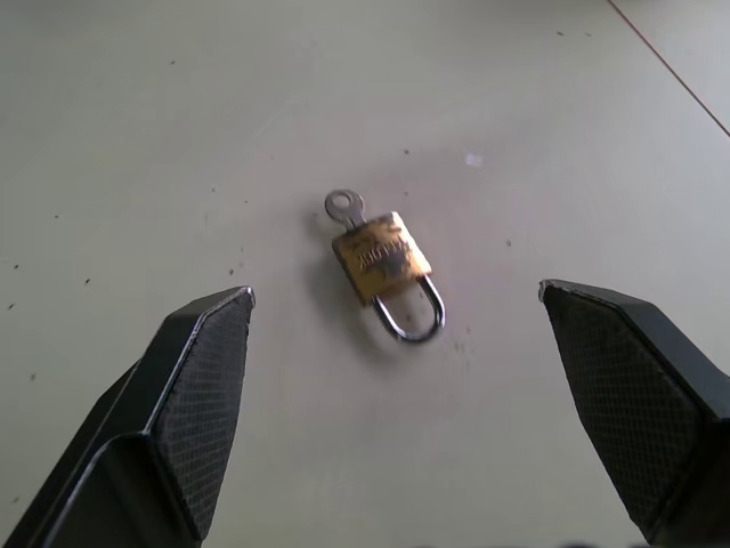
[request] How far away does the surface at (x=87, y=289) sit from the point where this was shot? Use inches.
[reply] 5.3 inches.
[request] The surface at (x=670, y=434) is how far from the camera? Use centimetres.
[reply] It's 6.2 centimetres away.
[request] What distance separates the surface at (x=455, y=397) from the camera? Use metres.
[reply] Roughly 0.132 metres.
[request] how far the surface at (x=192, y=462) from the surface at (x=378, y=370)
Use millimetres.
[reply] The distance is about 75 millimetres.
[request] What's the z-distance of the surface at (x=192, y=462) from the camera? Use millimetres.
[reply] 66 millimetres, roughly.
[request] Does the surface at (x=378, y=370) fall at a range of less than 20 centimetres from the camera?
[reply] yep
